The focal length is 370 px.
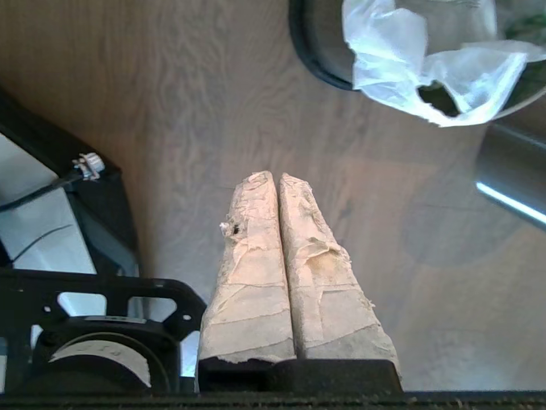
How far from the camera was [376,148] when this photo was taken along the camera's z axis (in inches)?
26.83

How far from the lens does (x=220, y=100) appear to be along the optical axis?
620 mm

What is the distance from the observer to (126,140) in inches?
24.88

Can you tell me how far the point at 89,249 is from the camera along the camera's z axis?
0.462 meters

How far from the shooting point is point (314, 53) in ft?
1.956

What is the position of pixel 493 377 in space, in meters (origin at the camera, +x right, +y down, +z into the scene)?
(0.559, 0.438, 0.975)

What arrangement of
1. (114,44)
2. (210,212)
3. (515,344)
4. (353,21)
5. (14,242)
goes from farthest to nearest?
(515,344), (210,212), (114,44), (14,242), (353,21)

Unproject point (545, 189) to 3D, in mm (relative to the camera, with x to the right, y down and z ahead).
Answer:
(397, -23, 570)

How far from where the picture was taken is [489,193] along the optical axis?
0.692 metres

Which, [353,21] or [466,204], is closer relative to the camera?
[353,21]

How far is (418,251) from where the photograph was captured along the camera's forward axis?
0.783 metres

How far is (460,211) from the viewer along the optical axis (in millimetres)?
751

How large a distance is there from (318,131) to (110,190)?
363 millimetres

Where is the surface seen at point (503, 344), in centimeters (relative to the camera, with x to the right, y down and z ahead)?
(54.9, 33.5, 92.2)

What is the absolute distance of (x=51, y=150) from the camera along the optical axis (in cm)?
41.4

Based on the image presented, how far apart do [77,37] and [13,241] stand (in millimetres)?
324

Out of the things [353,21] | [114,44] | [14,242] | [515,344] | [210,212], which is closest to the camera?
[353,21]

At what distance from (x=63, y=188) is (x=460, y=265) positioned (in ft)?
2.523

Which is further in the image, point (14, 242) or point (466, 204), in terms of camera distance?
point (466, 204)

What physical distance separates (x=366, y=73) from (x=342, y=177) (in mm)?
383

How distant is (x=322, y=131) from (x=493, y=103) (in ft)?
1.182

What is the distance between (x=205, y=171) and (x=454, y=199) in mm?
481

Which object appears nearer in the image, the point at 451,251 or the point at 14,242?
the point at 14,242
